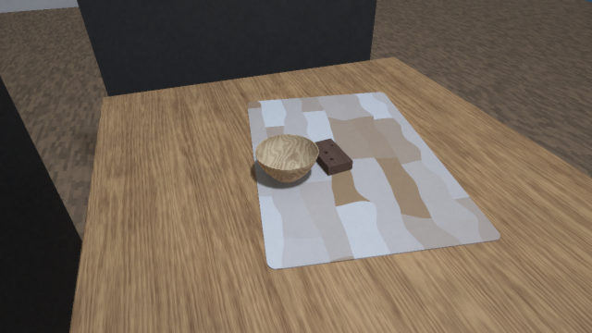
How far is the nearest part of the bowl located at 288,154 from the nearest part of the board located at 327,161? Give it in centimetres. 1.8
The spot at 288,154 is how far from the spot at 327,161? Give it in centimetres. 6.3
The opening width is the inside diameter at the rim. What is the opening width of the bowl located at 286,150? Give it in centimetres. 8.9
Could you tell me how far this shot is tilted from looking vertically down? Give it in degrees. 54
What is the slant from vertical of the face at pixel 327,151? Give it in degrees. 90
